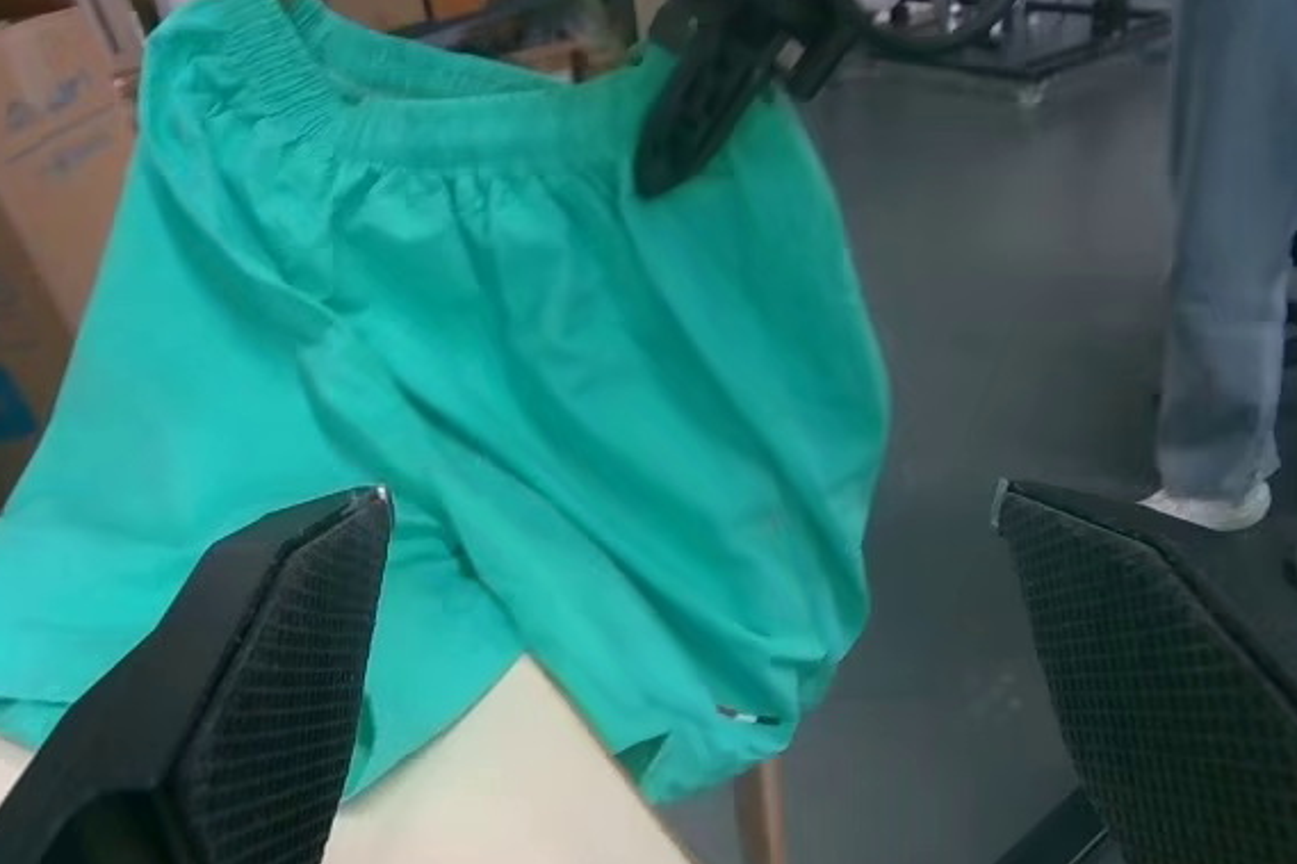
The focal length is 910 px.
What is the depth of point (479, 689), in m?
0.30
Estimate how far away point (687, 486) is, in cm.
38.1
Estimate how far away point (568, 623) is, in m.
0.34
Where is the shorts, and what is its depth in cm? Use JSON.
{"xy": [514, 384], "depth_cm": 38.3}
